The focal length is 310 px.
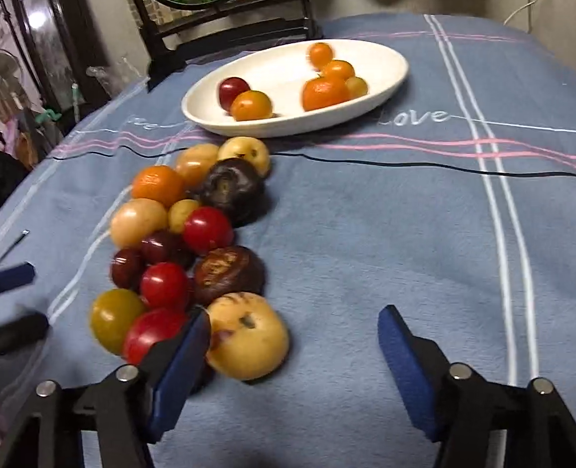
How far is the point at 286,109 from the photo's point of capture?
0.994 ft

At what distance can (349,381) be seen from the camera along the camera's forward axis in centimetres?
12.3

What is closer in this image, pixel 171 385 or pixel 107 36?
pixel 171 385

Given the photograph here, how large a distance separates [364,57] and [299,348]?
35.4 cm

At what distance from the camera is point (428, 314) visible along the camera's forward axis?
13.2 centimetres

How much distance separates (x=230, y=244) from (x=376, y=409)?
12.9 centimetres

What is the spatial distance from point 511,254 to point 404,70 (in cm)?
21.4

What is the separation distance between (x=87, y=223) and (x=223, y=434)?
250 millimetres

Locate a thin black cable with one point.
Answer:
[448,167]

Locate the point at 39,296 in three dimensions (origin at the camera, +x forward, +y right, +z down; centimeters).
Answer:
(21.2, -23.3, 5.9)

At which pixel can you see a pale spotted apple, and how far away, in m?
(248, 338), 0.122 m

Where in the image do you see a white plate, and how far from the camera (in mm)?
(380, 71), 308 mm

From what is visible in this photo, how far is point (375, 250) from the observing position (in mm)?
166

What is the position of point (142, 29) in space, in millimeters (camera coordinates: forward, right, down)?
(491, -312, -432)

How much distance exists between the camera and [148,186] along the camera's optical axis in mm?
212

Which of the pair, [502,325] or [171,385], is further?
[502,325]

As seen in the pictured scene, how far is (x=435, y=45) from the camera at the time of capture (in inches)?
13.50

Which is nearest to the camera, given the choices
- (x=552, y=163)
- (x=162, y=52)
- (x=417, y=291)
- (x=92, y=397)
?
(x=92, y=397)

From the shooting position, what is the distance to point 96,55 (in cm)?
123.1

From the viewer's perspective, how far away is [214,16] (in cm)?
47.1
